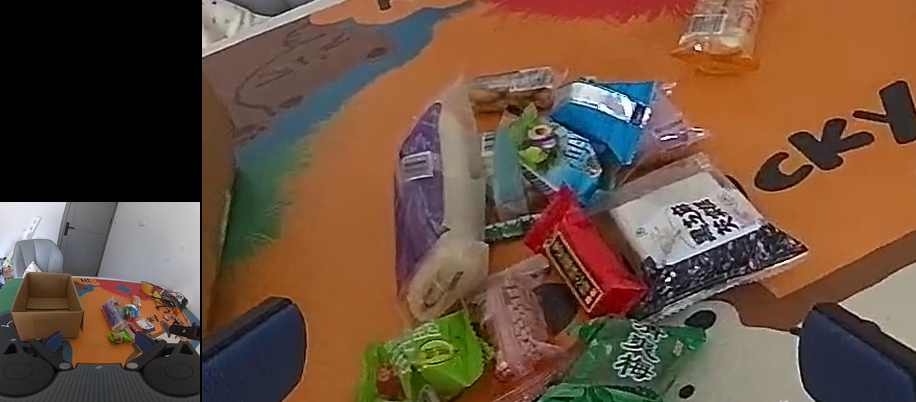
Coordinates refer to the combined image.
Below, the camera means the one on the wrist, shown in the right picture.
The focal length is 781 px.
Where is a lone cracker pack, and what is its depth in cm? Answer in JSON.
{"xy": [725, 21], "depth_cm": 43.1}
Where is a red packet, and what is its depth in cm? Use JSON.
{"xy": [584, 250], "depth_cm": 31.8}
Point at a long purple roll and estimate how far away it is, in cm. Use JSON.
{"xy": [427, 203], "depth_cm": 34.6}
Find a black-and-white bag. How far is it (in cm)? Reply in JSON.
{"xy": [699, 240], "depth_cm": 29.7}
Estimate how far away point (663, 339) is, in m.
0.273
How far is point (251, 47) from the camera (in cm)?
63.4
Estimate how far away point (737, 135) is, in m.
0.391
